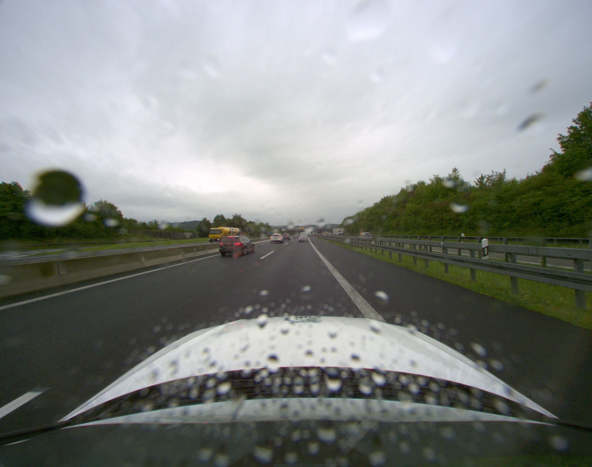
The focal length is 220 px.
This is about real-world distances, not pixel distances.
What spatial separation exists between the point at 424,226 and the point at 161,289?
147 ft

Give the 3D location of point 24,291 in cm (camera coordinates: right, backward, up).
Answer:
(-735, -590, -157)

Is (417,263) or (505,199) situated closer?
(417,263)

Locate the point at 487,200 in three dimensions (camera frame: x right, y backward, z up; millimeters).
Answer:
(23829, -28169, 3943)

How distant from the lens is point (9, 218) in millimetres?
35559

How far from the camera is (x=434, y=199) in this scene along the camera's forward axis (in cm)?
4214

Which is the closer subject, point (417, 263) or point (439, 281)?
point (439, 281)

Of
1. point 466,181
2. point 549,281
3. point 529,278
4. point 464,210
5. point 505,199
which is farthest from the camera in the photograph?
point 466,181

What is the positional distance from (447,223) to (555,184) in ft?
45.2

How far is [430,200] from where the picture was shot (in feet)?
142

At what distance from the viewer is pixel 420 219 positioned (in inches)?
1662

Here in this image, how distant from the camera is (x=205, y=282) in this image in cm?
703

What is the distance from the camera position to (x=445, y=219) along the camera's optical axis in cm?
3514

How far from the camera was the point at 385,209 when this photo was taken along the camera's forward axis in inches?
2402

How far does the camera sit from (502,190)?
26.2 metres

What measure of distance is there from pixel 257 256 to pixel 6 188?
5259 centimetres

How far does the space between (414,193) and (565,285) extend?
59658mm

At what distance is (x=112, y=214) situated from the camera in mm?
61125

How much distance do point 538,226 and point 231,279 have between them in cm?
2864

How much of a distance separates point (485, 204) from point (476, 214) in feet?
5.48

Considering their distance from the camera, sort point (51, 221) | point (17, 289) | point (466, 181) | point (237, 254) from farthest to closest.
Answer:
point (51, 221) > point (466, 181) > point (237, 254) > point (17, 289)

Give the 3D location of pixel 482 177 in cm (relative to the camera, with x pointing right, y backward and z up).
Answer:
(2785, -3377, 830)
